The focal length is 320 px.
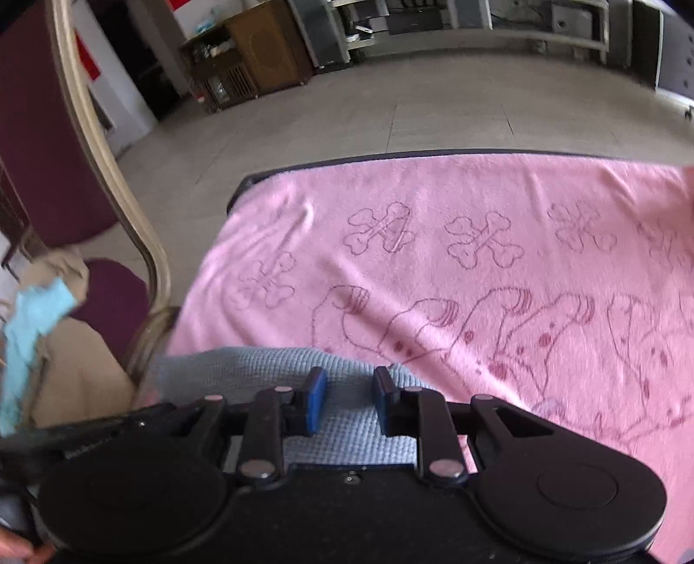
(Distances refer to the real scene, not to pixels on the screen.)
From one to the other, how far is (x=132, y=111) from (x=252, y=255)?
10.984 ft

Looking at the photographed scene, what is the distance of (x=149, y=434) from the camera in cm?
6.0

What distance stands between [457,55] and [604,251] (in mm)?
1913

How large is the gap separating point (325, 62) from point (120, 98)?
7.109 feet

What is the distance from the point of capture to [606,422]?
0.152 meters

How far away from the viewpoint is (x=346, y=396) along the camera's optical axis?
12.4cm

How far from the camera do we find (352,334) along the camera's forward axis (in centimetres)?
24.2

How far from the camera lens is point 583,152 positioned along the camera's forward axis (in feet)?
2.572

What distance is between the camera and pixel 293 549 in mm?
37

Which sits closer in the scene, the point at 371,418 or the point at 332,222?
the point at 371,418

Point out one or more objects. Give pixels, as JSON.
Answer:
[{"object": "cloth", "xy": [269, 360]}]

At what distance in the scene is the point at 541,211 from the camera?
254 mm

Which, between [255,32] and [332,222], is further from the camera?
[255,32]

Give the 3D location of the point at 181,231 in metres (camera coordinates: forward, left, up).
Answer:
(1.111, 0.666, 0.264)

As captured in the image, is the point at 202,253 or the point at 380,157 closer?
the point at 380,157

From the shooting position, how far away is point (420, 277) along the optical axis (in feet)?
0.834

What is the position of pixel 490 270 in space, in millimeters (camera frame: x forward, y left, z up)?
(238, -109, 23)

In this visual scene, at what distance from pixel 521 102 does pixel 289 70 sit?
1350mm
